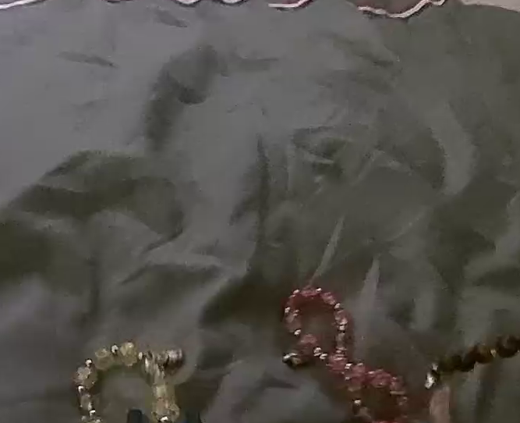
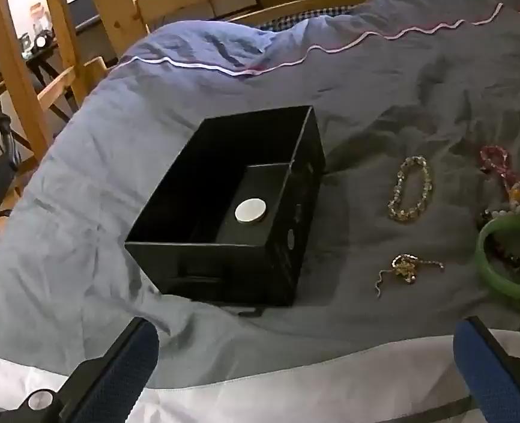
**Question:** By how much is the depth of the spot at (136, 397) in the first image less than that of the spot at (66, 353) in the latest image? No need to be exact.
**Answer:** 10 centimeters

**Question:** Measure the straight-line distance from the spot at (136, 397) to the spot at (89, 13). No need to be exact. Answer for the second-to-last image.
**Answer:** about 30 centimeters

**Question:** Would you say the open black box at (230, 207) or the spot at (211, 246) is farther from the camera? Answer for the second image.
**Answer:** the open black box at (230, 207)

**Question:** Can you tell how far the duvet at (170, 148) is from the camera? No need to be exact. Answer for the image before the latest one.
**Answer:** about 23 centimeters

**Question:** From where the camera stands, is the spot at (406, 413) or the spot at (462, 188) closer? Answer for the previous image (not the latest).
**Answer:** the spot at (406, 413)

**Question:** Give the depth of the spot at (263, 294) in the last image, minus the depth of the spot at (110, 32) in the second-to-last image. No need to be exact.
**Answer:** -6 centimeters

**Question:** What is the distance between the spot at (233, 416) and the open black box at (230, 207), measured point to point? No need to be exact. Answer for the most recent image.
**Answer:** about 21 centimeters

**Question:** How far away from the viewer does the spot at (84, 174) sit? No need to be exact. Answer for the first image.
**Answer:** about 19 centimeters

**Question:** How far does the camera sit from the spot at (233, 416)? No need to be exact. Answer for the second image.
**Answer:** about 20 centimeters

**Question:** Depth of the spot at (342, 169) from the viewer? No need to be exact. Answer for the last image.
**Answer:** about 36 centimeters

